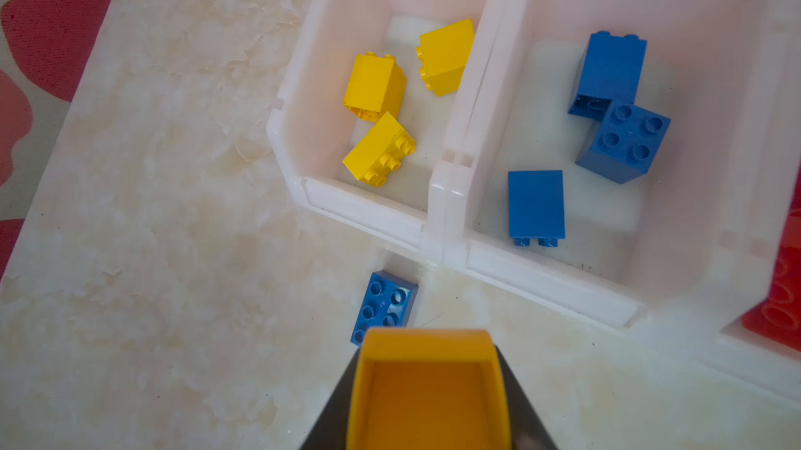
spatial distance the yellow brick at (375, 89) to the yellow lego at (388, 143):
4.1 cm
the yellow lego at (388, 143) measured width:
3.3 cm
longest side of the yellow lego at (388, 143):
4.7 cm
